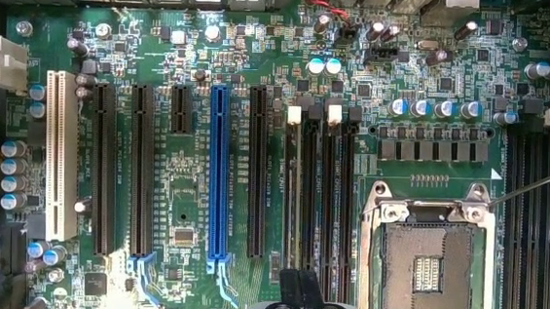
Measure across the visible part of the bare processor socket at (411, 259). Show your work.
Actual size ~ 7.7 cm
Endpoints: (359, 258), (493, 261)
Apparent size = sqrt((493 - 359)**2 + (261 - 258)**2) = 134 px
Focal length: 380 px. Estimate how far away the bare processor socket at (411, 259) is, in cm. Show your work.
Depth = focal length * actual size / apparent size = 380 * 7.7 / 134 = 21.8 cm
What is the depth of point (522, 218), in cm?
21.4
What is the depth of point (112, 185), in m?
0.20
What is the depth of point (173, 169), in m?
0.21
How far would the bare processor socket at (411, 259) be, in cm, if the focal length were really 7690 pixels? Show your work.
Depth = focal length * actual size / apparent size = 7690 * 7.7 / 134 = 441.9 cm
